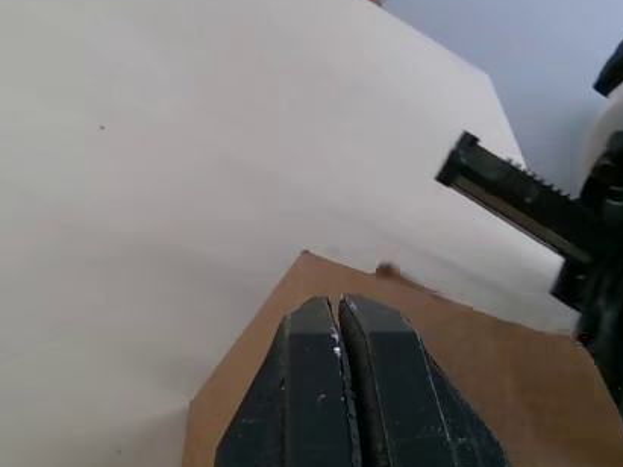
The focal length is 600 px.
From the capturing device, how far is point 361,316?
0.268ft

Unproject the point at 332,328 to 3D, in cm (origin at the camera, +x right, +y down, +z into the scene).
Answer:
(0.3, 1.3, 8.0)

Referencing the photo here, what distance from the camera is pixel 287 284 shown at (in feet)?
0.40

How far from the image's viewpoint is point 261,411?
0.07 m

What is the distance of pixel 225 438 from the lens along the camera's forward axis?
2.60 inches

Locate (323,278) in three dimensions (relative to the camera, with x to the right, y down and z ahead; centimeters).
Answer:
(0.2, 0.9, 11.4)

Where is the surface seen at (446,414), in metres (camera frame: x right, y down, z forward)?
(0.015, 0.020, 0.065)

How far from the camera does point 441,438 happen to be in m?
0.06

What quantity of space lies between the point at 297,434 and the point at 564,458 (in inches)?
2.13

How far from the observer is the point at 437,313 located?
115mm

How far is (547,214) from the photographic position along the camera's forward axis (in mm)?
173

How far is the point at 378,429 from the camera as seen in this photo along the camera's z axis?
2.48 inches

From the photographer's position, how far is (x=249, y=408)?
0.07 m
